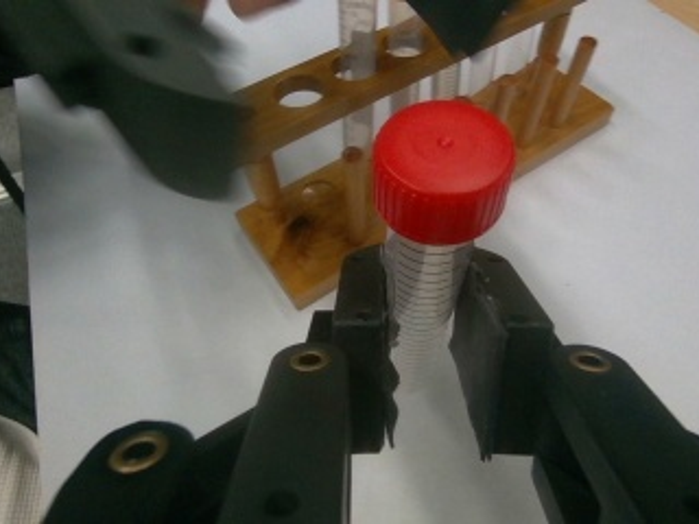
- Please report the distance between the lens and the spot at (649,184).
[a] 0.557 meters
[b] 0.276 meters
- [b]
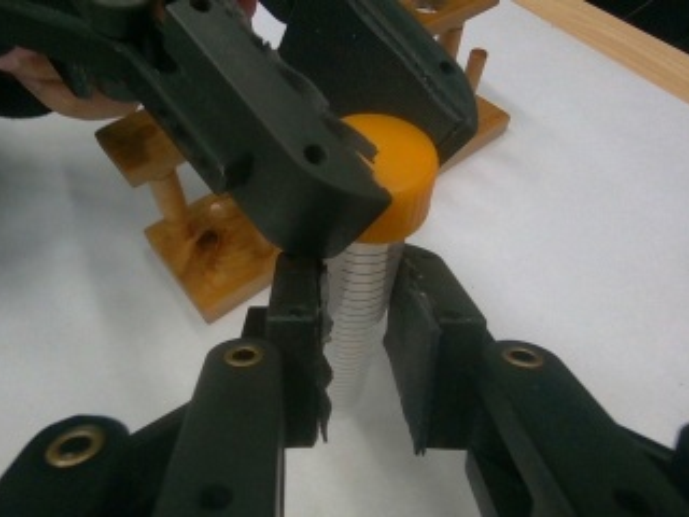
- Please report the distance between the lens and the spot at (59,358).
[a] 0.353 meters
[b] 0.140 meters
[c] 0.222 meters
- [c]
